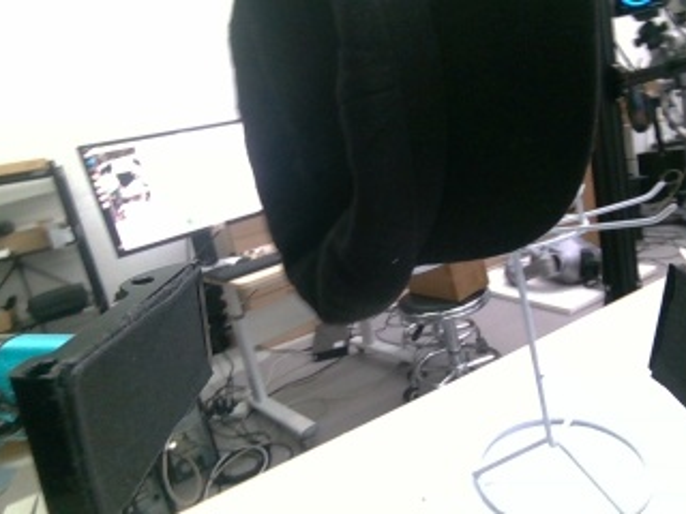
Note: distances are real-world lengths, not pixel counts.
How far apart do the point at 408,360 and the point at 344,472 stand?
146.9 centimetres

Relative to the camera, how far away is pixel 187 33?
2.81 meters

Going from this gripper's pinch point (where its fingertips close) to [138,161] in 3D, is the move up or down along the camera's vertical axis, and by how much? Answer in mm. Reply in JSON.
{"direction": "up", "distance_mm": 307}

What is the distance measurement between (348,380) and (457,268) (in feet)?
2.63

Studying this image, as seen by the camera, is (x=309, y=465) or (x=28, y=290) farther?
(x=28, y=290)

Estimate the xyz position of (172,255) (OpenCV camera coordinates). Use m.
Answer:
(-1.014, -0.007, 2.877)

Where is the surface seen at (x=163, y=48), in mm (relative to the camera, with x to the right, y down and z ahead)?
(-1031, -1215, 2771)

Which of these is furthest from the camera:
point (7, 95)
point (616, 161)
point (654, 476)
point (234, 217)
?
point (7, 95)

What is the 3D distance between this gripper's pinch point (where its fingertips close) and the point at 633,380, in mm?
483

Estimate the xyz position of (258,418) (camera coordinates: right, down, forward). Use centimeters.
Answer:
(-32.1, 62.4, 182.1)

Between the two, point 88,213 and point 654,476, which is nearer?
point 654,476

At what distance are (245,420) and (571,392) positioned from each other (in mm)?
1575

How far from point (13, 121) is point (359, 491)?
2881mm

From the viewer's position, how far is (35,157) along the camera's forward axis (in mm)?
2579

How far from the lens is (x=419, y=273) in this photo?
1.50m

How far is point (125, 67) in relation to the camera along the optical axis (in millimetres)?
2707

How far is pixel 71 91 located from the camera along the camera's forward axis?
262.0cm

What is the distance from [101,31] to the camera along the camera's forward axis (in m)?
2.66

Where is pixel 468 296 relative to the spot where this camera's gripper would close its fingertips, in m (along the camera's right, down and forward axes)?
(0.369, 0.116, 1.297)

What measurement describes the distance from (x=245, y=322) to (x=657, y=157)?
128.50 inches

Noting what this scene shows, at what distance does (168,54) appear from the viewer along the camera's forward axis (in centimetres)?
277.7

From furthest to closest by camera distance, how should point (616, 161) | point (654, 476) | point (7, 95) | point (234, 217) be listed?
point (7, 95)
point (234, 217)
point (616, 161)
point (654, 476)

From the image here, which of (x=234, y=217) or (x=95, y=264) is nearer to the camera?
(x=234, y=217)

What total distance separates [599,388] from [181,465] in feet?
4.52

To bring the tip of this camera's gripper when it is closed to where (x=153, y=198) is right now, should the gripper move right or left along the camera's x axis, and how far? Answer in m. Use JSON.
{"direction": "left", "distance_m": 0.622}

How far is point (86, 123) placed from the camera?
265.4cm

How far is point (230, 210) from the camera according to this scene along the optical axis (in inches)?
66.41
